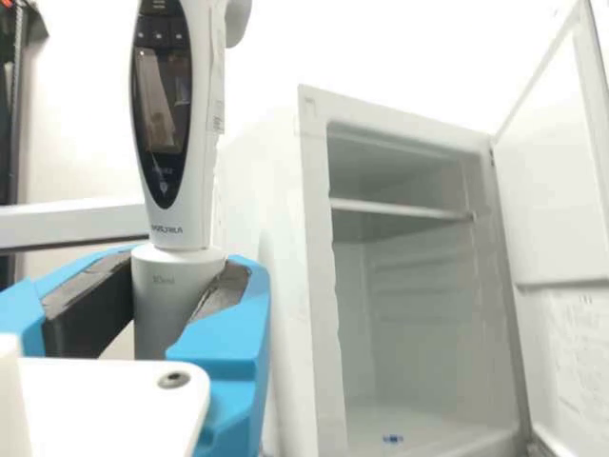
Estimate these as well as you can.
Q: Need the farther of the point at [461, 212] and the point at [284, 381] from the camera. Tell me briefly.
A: Farther: the point at [461, 212]
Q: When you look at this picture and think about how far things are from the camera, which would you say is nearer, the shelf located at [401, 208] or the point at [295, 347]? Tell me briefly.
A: The point at [295, 347] is in front.
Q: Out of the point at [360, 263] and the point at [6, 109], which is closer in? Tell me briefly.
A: Pretty sure it's the point at [360, 263].
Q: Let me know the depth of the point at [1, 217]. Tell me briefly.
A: Approximately 45.6 cm.
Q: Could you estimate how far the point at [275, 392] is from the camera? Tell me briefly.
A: Around 44.8 cm.
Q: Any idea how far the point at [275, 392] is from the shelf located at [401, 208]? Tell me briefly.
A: Best guess: 26.2 cm.
